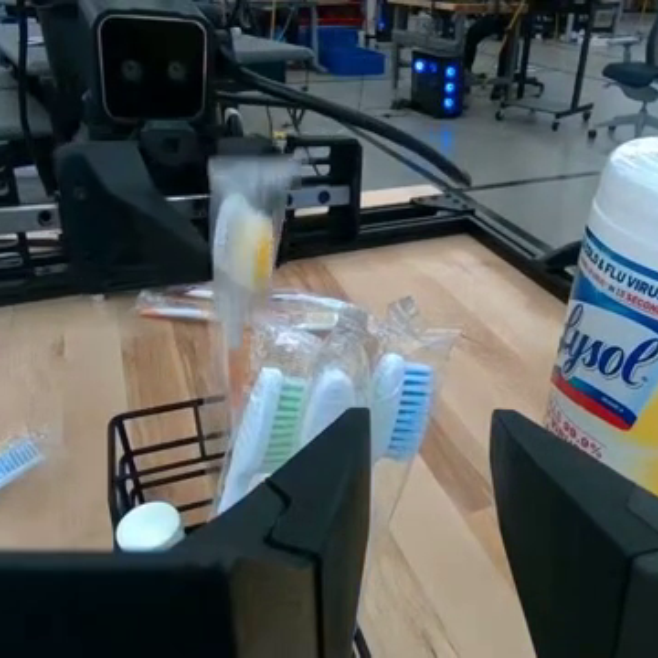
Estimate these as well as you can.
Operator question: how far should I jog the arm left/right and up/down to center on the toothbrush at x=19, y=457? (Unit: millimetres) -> left: 223 / down: 139
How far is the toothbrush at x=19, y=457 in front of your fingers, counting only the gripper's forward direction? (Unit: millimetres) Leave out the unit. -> 207
